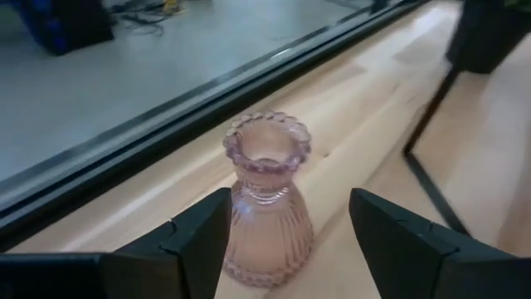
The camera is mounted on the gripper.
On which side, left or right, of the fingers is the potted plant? Right.
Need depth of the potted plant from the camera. Somewhere near 30.0 cm.
